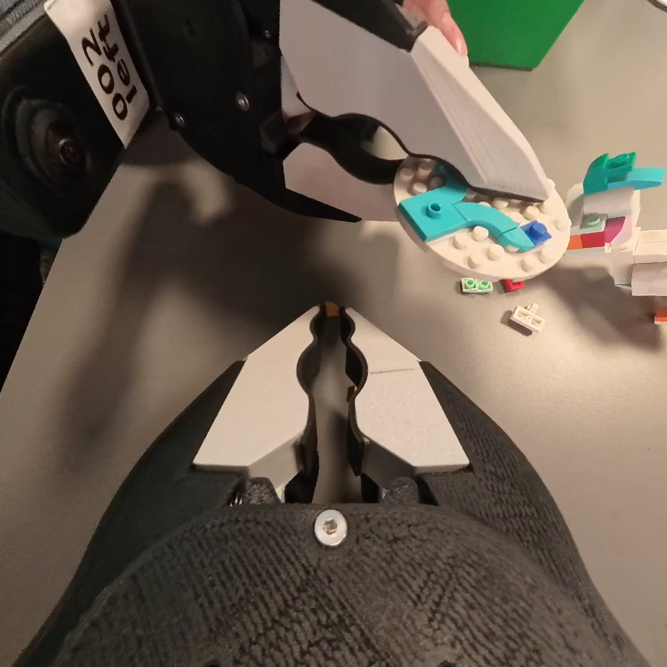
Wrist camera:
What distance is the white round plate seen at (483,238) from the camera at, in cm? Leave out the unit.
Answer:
8.9
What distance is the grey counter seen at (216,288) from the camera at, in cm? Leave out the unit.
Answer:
15.8
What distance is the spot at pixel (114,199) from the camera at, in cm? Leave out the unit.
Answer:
17.3
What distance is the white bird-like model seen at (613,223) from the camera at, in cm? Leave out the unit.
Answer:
12.8
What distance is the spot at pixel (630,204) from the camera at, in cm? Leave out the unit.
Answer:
12.2
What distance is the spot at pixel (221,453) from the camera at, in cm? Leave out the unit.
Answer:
6.7
